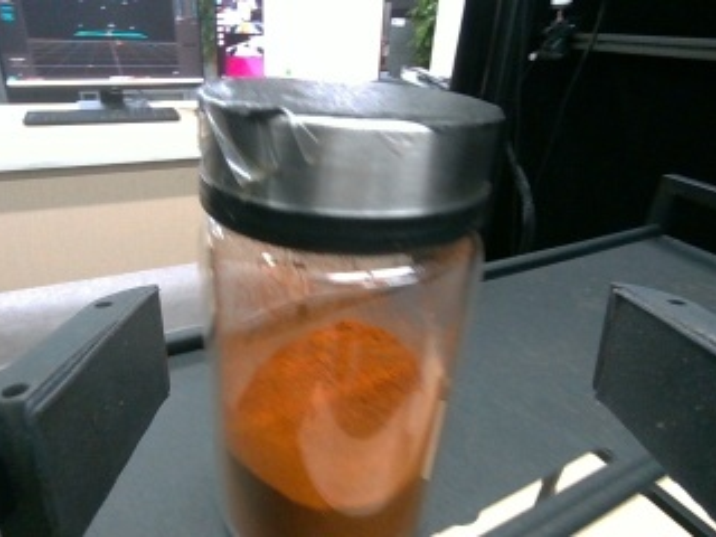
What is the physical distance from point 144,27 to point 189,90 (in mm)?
236

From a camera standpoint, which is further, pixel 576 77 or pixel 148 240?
pixel 148 240

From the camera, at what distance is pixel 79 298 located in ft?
4.73

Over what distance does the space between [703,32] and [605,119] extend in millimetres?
231

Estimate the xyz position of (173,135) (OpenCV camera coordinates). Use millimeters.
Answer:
(-534, -385, 1384)

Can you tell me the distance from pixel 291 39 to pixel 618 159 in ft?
3.98

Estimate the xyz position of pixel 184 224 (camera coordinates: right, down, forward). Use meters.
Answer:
(-0.532, -0.134, 1.472)

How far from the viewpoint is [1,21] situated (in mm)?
1356

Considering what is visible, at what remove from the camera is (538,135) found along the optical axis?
1.24m

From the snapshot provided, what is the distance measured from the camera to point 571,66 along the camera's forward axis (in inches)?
45.61

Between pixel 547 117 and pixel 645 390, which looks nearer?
pixel 645 390

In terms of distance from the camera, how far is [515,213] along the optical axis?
4.340 feet

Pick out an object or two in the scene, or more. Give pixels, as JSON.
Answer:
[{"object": "dull grey metal-look lid", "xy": [350, 151]}, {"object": "clear glass jar", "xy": [338, 370]}]

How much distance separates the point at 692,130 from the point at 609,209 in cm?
22.9

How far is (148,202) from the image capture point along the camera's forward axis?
1.39 meters

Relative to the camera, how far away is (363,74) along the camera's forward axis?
1.88 metres

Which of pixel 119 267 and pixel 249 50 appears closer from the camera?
pixel 119 267

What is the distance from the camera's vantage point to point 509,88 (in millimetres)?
1027
